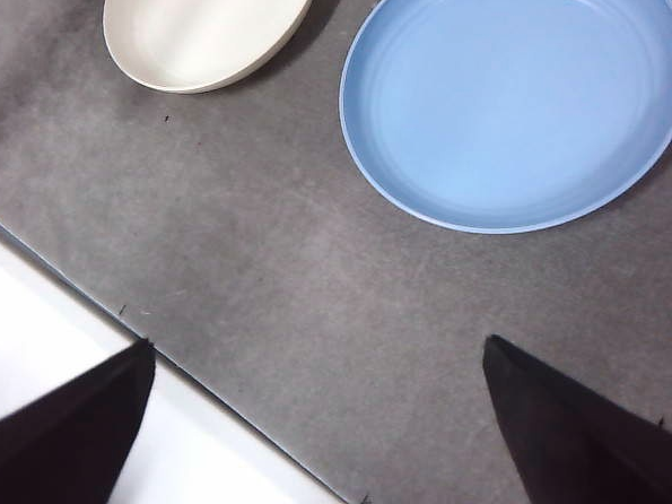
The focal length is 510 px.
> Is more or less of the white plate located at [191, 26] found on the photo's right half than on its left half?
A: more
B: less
B
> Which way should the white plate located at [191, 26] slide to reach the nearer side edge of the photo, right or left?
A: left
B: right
A
